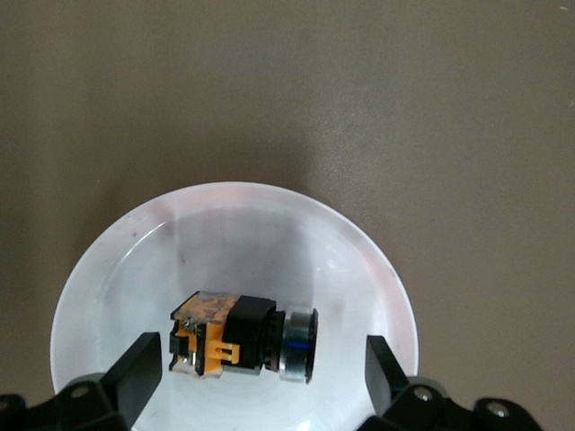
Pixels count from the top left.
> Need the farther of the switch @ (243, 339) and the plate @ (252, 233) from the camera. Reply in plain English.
The plate, I'd say.
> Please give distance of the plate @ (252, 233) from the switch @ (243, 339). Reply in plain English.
My estimate is 5.4 centimetres.
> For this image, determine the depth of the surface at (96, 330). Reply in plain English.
Approximately 18.5 centimetres.
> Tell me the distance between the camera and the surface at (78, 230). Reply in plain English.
Somewhere near 18.5 centimetres.
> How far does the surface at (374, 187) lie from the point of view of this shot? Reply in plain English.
It's roughly 18.7 centimetres from the lens.
